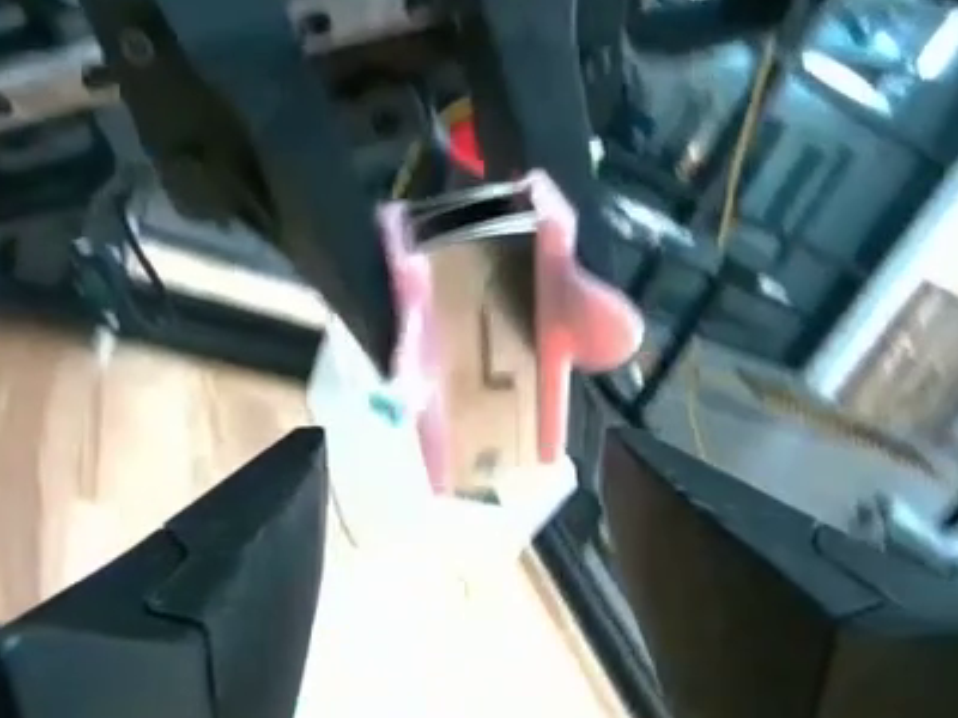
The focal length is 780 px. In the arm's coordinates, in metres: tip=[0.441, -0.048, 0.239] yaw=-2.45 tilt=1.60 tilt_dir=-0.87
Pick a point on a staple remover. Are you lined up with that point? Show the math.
Staple remover: at (487, 336)
Going straight down, the gripper lands at: (479, 454)
Offset right in the image ≈ -0.010 m
Offset up in the image ≈ -0.010 m (measured parallel to the ground, though from here the point appears above the landing spot)
Image right, in the arm's axes = (cos(yaw), sin(yaw)) = (cos(-2.45), sin(-2.45)) = (-0.770, -0.638)
Image up, in the arm's axes = (-sin(yaw), cos(yaw)) = (0.638, -0.770)
Move = offset right × image right + offset up × image up = -0.010 × (-0.770, -0.638) + (-0.010) × (0.638, -0.770) = (0.001, 0.014) m
Goal = tip + move = (0.441, -0.048) + (0.001, 0.014) = (0.442, -0.034) m
Length of the move = √(0.001² + 0.014²) = 0.014 m
Lined up (within 0.02 m)? 0.014 < 0.02, so yes
